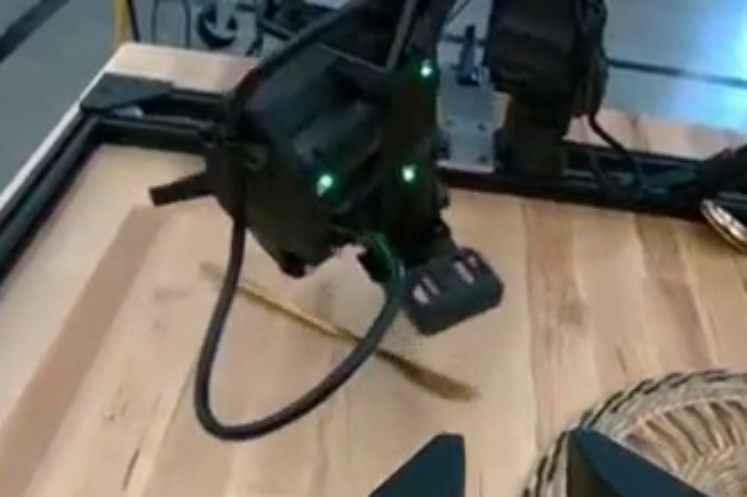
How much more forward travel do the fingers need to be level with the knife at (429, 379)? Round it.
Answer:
around 0.35 m
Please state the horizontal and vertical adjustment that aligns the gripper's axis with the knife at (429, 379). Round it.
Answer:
0.03 m left; 0.13 m down
